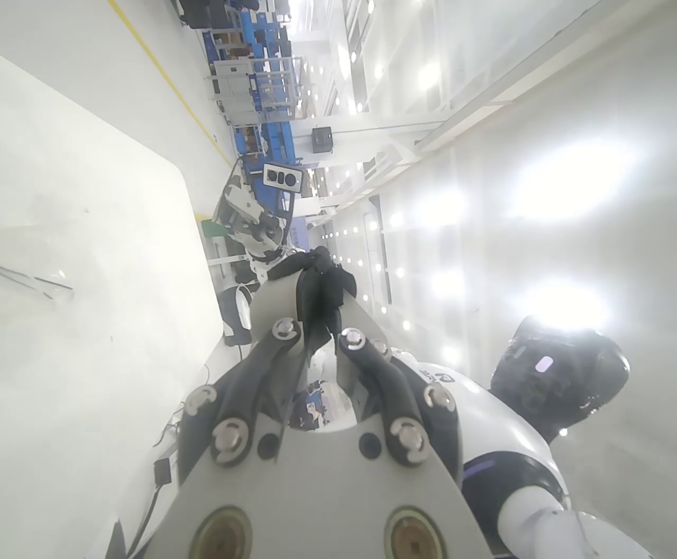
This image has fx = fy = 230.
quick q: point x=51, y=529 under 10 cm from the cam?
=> No
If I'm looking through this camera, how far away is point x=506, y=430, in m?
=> 0.384
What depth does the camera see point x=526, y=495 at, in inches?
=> 12.4
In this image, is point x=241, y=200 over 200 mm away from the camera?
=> Yes
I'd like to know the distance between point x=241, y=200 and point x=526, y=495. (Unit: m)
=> 0.523
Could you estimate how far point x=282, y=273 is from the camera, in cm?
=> 12.6
